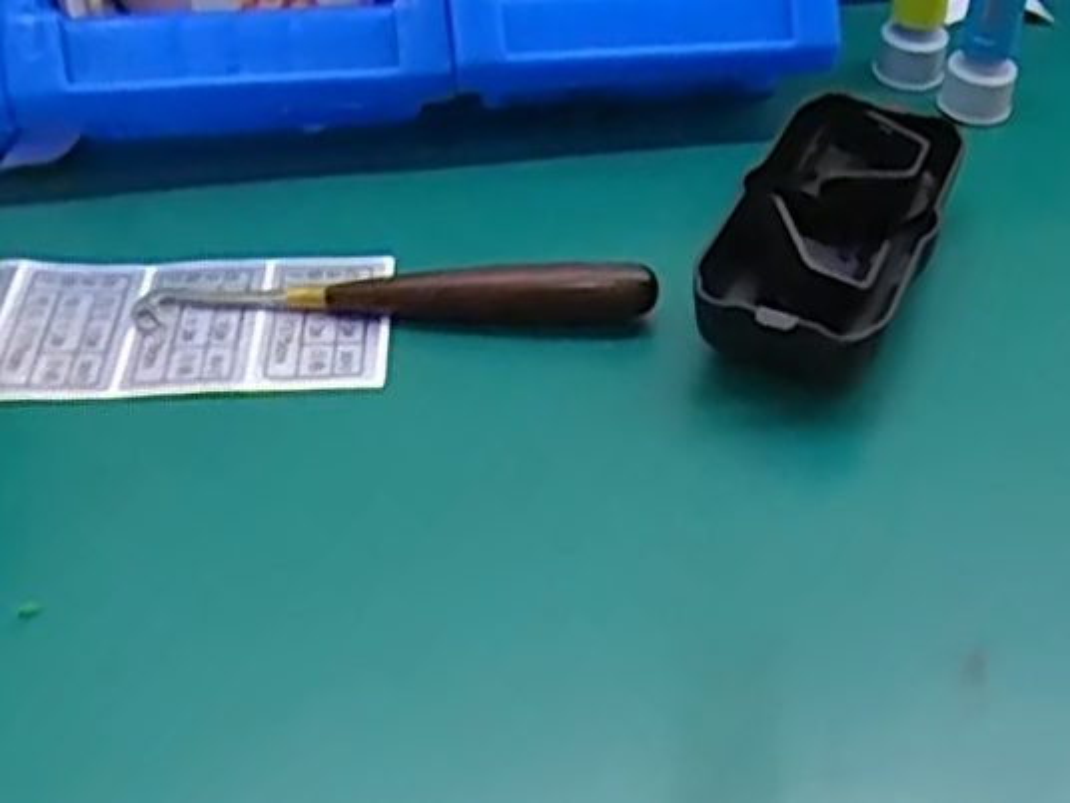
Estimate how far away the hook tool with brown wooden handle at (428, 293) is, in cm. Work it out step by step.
Edge pixels: (140, 296), (659, 293)
Physical size ≈ 14.0 cm
Apparent size = sqrt((659 - 140)^2 + (296 - 293)^2) = 519 px
Focal length ≈ 1270 px
Depth = focal length * physical size / apparent size = 1270 * 14.0 / 519 = 34.3 cm
